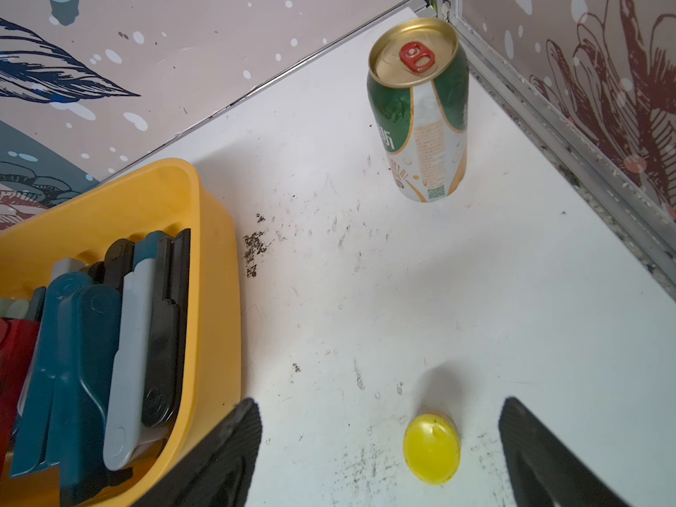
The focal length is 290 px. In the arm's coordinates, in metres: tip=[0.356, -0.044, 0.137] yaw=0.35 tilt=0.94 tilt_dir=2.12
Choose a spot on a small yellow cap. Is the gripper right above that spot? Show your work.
Small yellow cap: pixel (432, 448)
Spot straight below the gripper: (427, 404)
Error right in the image ≈ 0.006 m
Error up in the image ≈ -0.020 m
Image right, in the arm's axes = (cos(yaw), sin(yaw)) = (cos(0.35), sin(0.35)) = (0.939, 0.343)
Image up, in the arm's axes = (-sin(yaw), cos(yaw)) = (-0.343, 0.939)
Move = error right · image right + error up · image up = 0.006 · (0.939, 0.343) + (-0.020) · (-0.343, 0.939) = (0.012, -0.017) m
Goal = tip + move = (0.356, -0.044) + (0.012, -0.017) = (0.368, -0.061) m
Distance to move = √(0.012² + (-0.017)²) = 0.021 m
Lined up (within 0.02 m)? 0.021 ≥ 0.02, so no
